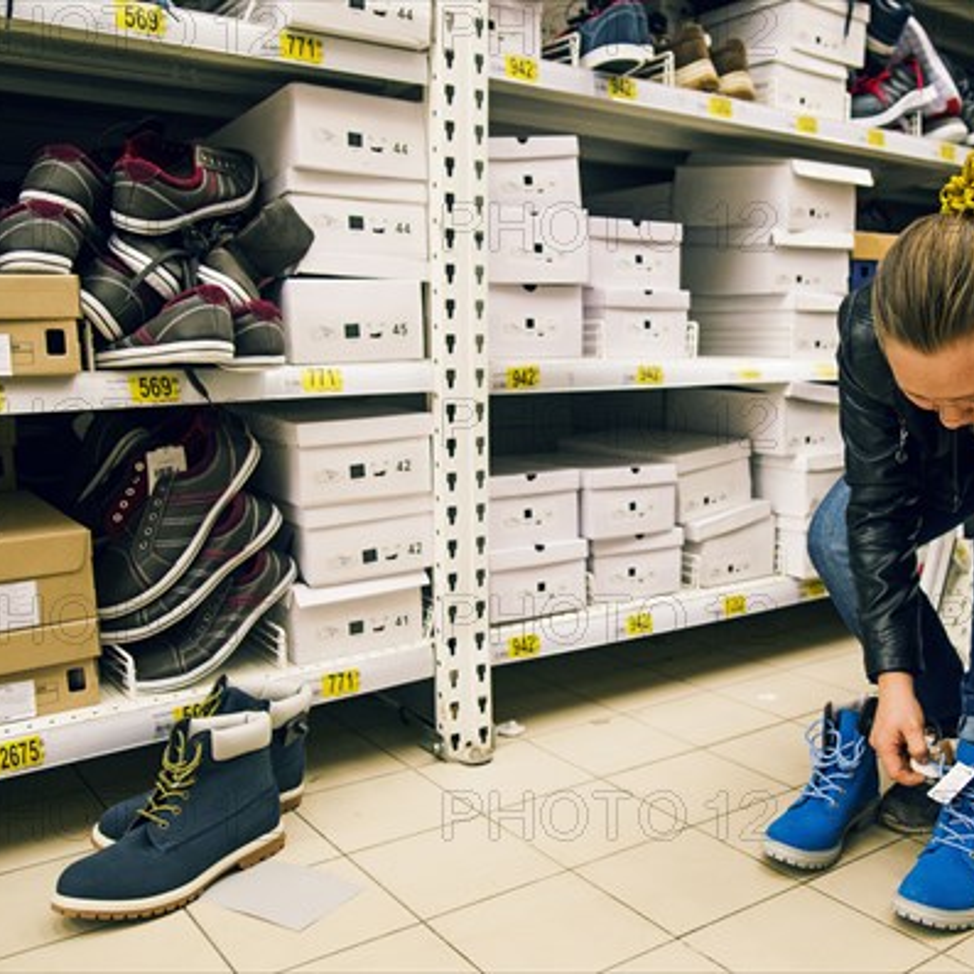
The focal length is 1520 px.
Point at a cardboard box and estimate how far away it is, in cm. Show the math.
Position in the image: (769, 197)
Endpoints: (673, 197), (869, 185)
Apparent size = sqrt((869 - 673)^2 + (197 - 185)^2) = 196 px
Real size: about 35.3 cm
Distance = focal length * real size / apparent size = 1520 * 35.3 / 196 = 273.8 cm
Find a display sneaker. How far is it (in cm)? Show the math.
Position in the image: (185, 825)
Endpoints: (92, 918), (271, 722)
Apparent size = sqrt((271 - 92)^2 + (918 - 722)^2) = 265 px
Real size: about 31.6 cm
Distance = focal length * real size / apparent size = 1520 * 31.6 / 265 = 181.3 cm
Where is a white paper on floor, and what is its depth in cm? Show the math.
Position in the image: (283, 894)
Endpoints: (207, 891), (356, 894)
Apparent size = sqrt((356 - 207)^2 + (894 - 891)^2) = 149 px
Real size: about 17.7 cm
Distance = focal length * real size / apparent size = 1520 * 17.7 / 149 = 180.6 cm
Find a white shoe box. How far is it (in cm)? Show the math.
Position in the image: (334, 143)
Endpoints: (224, 126), (425, 155)
Apparent size = sqrt((425 - 224)^2 + (155 - 126)^2) = 203 px
Real size: about 28.1 cm
Distance = focal length * real size / apparent size = 1520 * 28.1 / 203 = 210.4 cm
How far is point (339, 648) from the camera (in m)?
2.133
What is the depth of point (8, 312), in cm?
179.3
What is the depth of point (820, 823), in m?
1.884
